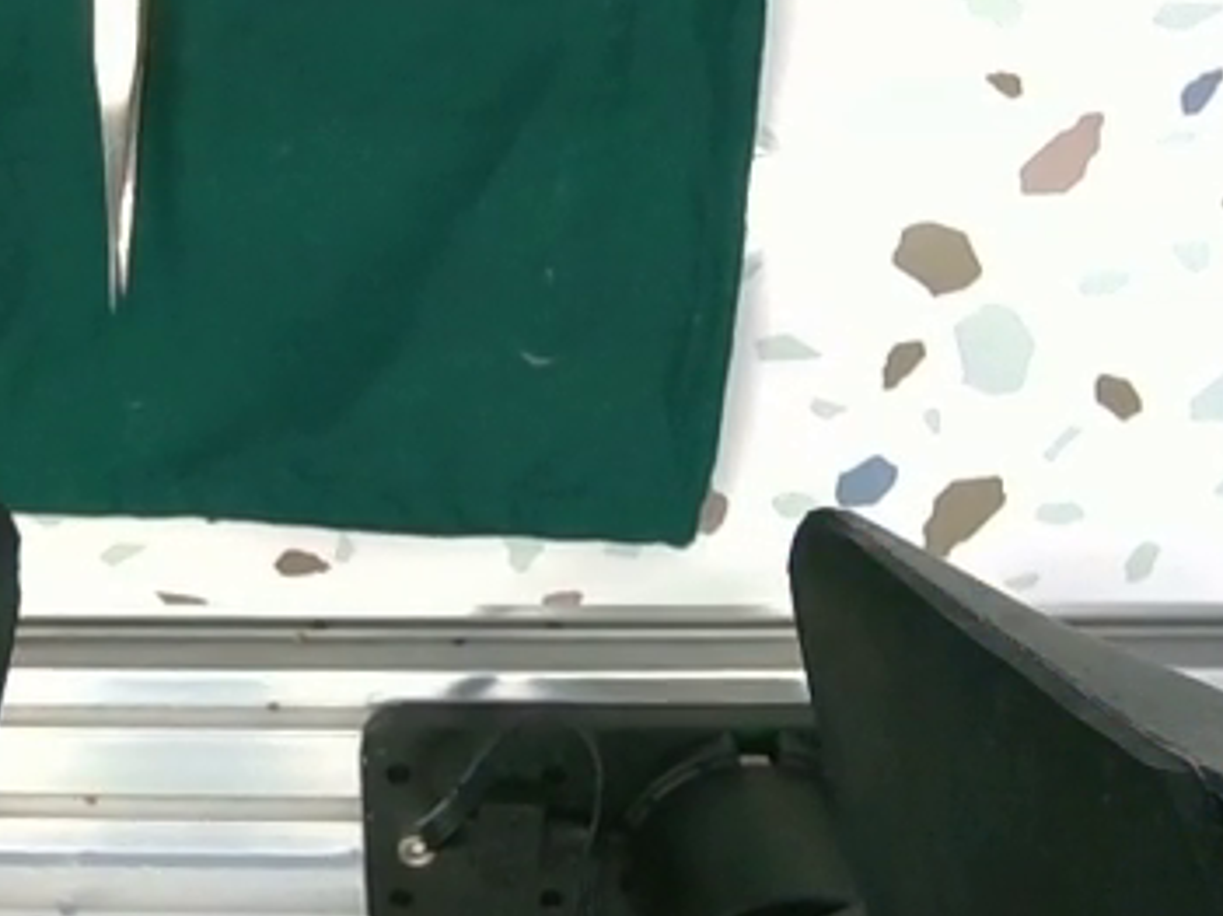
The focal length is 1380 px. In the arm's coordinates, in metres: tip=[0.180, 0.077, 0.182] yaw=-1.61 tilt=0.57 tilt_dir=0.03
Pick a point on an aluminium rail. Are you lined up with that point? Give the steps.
Aluminium rail: pixel (145, 707)
Spot straight below the gripper: (444, 226)
Error right in the picture ≈ -0.078 m
Error up in the picture ≈ -0.132 m
Picture right, in the arm's axes = (cos(yaw), sin(yaw)) = (cos(-1.61), sin(-1.61)) = (-0.039, -0.999)
Picture up, in the arm's axes = (-sin(yaw), cos(yaw)) = (0.999, -0.039)
Move = error right * picture right + error up * picture up = -0.078 * (-0.039, -0.999) + (-0.132) * (0.999, -0.039) = (-0.129, 0.083) m
New position = tip + move = (0.180, 0.077) + (-0.129, 0.083) = (0.051, 0.160) m
Distance to move = sqrt((-0.129)^2 + 0.083^2) = 0.153 m
Lined up (within 0.02 m)? 0.153 >= 0.02, so no
